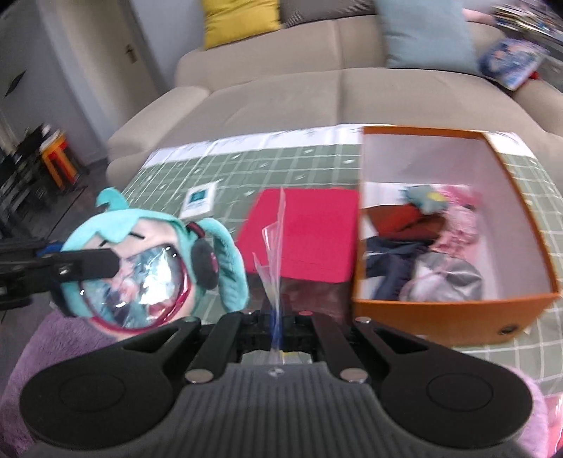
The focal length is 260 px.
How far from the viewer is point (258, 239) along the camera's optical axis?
260mm

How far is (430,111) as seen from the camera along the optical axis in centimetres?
58.0

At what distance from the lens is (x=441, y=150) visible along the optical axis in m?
0.348

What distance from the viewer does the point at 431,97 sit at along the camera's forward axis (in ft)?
2.027

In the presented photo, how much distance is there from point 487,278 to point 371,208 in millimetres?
213

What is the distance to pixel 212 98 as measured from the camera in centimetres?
111.8

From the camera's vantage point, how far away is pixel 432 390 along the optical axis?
5.0cm

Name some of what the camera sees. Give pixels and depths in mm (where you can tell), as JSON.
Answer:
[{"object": "red box", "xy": [306, 236], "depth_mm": 249}, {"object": "clear plastic bag", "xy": [274, 247]}, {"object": "small white packet", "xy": [200, 202], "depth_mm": 506}, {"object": "table", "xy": [317, 166], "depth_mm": 518}, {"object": "orange box", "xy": [457, 314], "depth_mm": 178}]

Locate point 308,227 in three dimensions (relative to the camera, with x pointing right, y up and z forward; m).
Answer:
(0.029, 0.011, 0.256)

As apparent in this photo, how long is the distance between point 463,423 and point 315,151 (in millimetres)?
573

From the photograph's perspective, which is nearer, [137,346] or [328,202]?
[137,346]

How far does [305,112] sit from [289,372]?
0.775 metres

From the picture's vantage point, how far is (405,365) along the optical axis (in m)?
0.062

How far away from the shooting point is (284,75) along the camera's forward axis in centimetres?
105.4

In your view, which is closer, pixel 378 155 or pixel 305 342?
pixel 305 342

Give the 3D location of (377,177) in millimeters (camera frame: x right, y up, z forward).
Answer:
(171, 105, 427)

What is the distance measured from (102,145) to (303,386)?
111.44 inches
